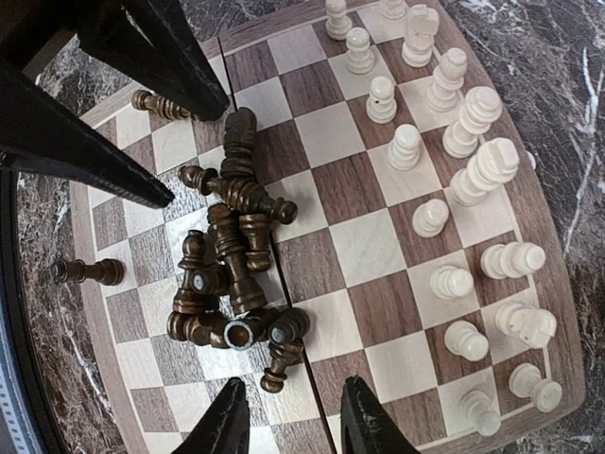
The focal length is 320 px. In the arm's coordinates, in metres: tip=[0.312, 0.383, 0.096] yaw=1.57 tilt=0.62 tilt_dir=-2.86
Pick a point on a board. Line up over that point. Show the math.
Board: pixel (354, 265)
Going straight down, the gripper lands at: (318, 352)
Offset right in the image ~ 0.017 m
Offset up in the image ~ 0.042 m
Image right, in the arm's axes = (cos(yaw), sin(yaw)) = (cos(1.57), sin(1.57)) = (0.001, 1.000)
Image up, in the arm's axes = (-sin(yaw), cos(yaw)) = (-1.000, 0.001)
Move = offset right * image right + offset up * image up = 0.017 * (0.001, 1.000) + 0.042 * (-1.000, 0.001) = (-0.042, 0.017) m
Goal = tip + move = (0.312, 0.383) + (-0.042, 0.017) = (0.270, 0.400) m
Length of the move = sqrt((-0.042)**2 + 0.017**2) = 0.045 m
Lined up already (within 0.02 m)? 0.045 >= 0.02, so no
